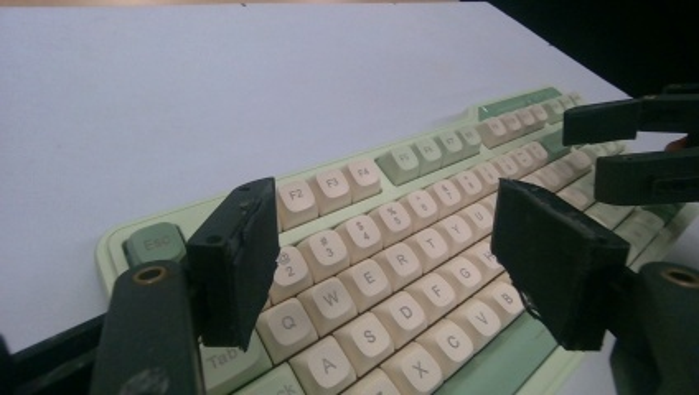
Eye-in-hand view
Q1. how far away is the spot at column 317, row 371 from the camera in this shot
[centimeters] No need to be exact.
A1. 12cm

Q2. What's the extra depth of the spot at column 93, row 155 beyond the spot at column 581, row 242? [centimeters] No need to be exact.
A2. 12cm

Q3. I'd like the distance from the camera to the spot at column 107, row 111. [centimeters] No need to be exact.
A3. 21cm

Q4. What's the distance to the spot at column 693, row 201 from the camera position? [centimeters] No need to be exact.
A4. 16cm

